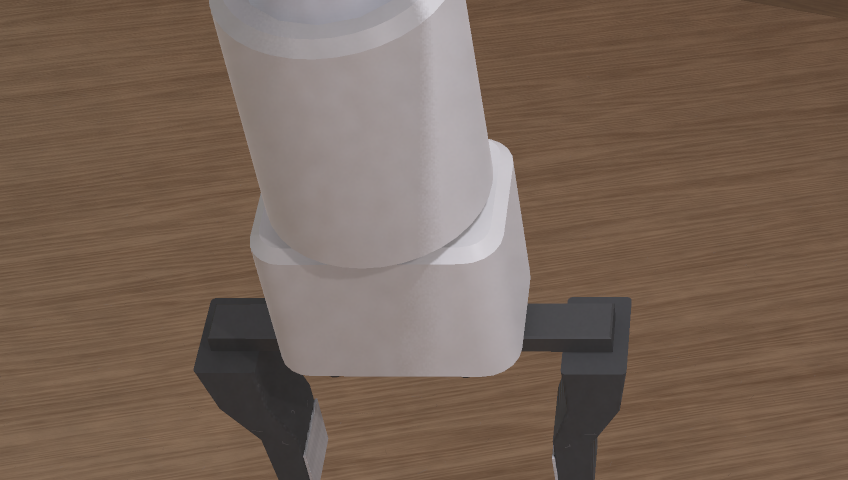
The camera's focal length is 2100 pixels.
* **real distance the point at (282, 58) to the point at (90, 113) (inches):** 110.3
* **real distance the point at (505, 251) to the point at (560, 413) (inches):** 2.8
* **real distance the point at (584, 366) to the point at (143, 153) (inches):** 101.8
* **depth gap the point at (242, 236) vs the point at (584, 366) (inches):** 90.7
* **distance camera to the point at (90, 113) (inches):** 126.2
